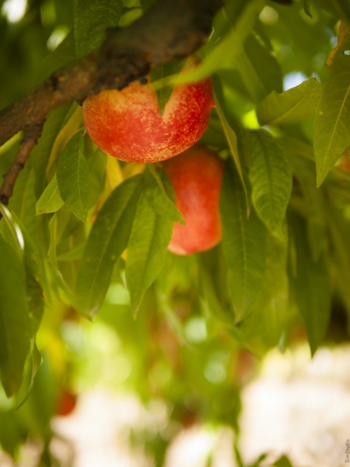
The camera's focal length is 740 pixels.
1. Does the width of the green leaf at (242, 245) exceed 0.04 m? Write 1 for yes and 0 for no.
0
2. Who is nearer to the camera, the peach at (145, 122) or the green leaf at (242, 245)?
the peach
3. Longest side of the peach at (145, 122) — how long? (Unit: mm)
approx. 69 mm
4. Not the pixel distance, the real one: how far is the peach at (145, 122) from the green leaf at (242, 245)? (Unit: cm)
approx. 11.0 cm
